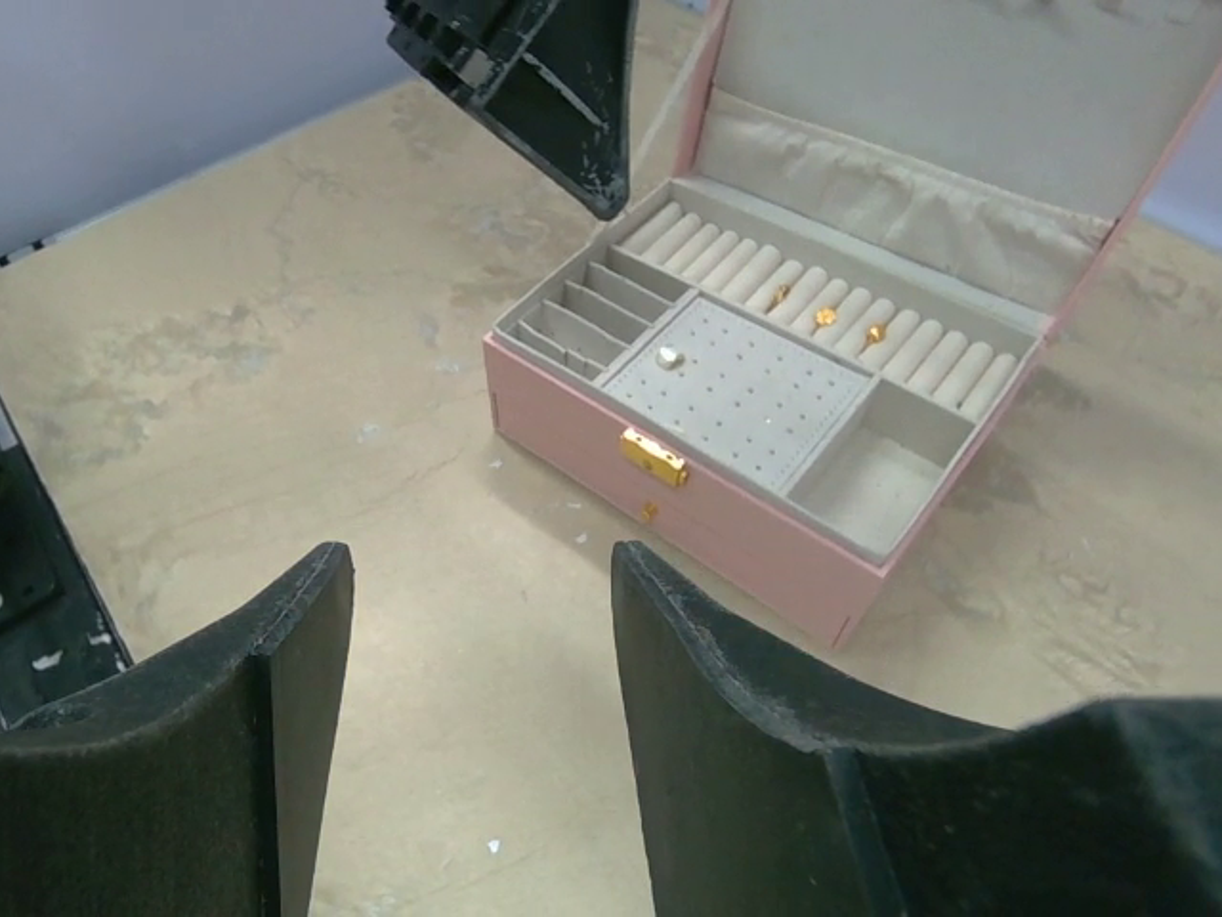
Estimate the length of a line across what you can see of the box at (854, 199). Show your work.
Real size ≈ 23.3 cm
Opposite edges: (688, 89), (1053, 332)
Size in pixels = √((1053 - 688)² + (332 - 89)²) = 438 px
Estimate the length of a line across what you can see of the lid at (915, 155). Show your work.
Real size ≈ 22.7 cm
Opposite edges: (694, 155), (1161, 155)
Size in pixels = 1161 - 694 = 467 px
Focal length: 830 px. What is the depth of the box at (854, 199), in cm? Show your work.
Distance from the camera = focal length · real size / size in pixels = 830 · 23.3 / 438 = 44.2 cm
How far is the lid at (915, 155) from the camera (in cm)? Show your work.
Distance from the camera = focal length · real size / size in pixels = 830 · 22.7 / 467 = 40.3 cm
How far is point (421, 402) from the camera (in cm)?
52.4
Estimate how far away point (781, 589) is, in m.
0.400
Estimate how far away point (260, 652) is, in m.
0.092
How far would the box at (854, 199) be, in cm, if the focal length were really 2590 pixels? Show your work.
Distance from the camera = focal length · real size / size in pixels = 2590 · 23.3 / 438 = 137.8 cm
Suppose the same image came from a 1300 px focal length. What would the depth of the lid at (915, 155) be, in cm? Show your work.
Distance from the camera = focal length · real size / size in pixels = 1300 · 22.7 / 467 = 63.2 cm
